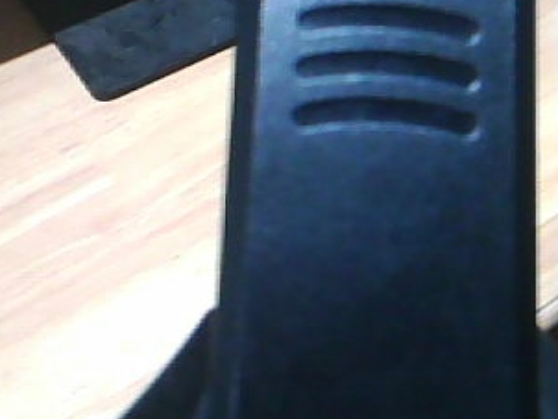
the stapler at (377, 235) z distance from camera (cm): 9.2
the spot at pixel (453, 34) range from camera (cm): 9.5
depth of the spot at pixel (130, 48) (cm): 63.3
